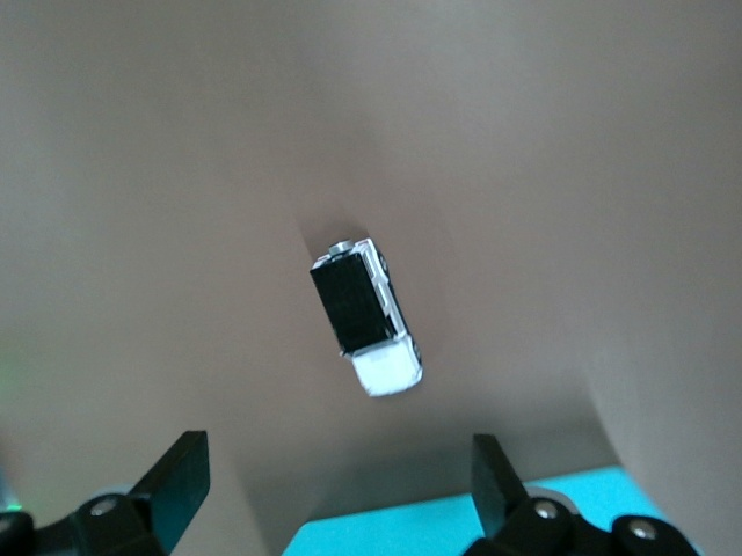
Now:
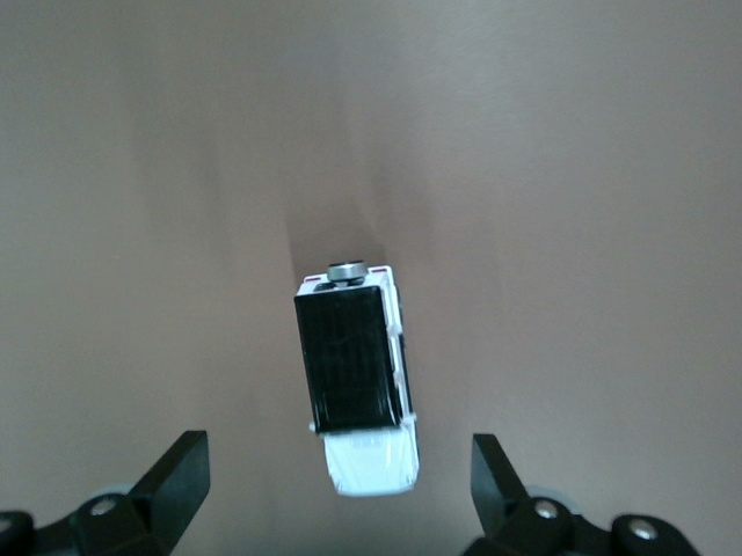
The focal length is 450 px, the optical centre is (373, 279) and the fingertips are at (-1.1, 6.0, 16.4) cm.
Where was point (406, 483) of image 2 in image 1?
[413, 380]
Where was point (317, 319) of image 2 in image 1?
[325, 282]
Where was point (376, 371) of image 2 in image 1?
[370, 305]
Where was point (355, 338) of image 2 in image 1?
[352, 288]
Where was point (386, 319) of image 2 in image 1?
[370, 272]
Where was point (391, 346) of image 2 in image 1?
[378, 289]
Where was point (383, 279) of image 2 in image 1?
[365, 248]
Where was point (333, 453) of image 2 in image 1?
[360, 368]
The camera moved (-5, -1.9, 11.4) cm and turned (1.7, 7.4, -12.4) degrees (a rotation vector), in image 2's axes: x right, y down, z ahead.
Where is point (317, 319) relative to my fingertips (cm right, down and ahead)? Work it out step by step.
Match in image 1: (325, 282)
Lens distortion: small
Corrected for the turn = (325, 282) rotated by (-1.7, -7.4, 12.4) degrees = (265, 279)
Shift in x = 265 − 317 = -52 px
Pixels from centre = 265 − 373 = -108 px
Depth = (focal length × move right − pixels from centre × move ahead) ÷ shift = (450 × (-5) − (-108) × 11.4) ÷ (-52) = (-2250 − (-1231.2)) ÷ (-52) = -1018.8 ÷ (-52) = 19.6 cm
Right of the camera = (x − centre x) × depth ÷ focal length = (317 − 373) × 19.6 ÷ 450 = -2.4 cm
Down from the camera = (y − centre y) × depth ÷ focal length = (319 − 279) × 19.6 ÷ 450 = 1.7 cm
From the fingertips = (right, down, depth) − fingertips = (-2.4, 1.7, 19.6) − (-1.1, 6.0, 16.4) = (-1.3, -4.3, 3.2) cm
Between the fingers? no
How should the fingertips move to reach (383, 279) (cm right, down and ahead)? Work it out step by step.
Match in image 1: (365, 248)
Lens distortion: small
Corrected for the turn = (365, 248) rotated by (-1.7, -7.4, 12.4) degrees = (312, 254)
Shift in x = 312 − 383 = -71 px
Pixels from centre = 312 − 373 = -61 px
Depth = (focal length × move right − pixels from centre × move ahead) ÷ shift = (450 × (-5) − (-61) × 11.4) ÷ (-71) = (-2250 − (-695.4)) ÷ (-71) = -1554.6 ÷ (-71) = 21.9 cm
Right of the camera = (x − centre x) × depth ÷ focal length = (383 − 373) × 21.9 ÷ 450 = 0.5 cm
Down from the camera = (y − centre y) × depth ÷ focal length = (279 − 279) × 21.9 ÷ 450 = 0.0 cm
From the fingertips = (right, down, depth) − fingertips = (0.5, 0.0, 21.9) − (-1.1, 6.0, 16.4) = (1.6, -6.0, 5.5) cm
Between the fingers? no
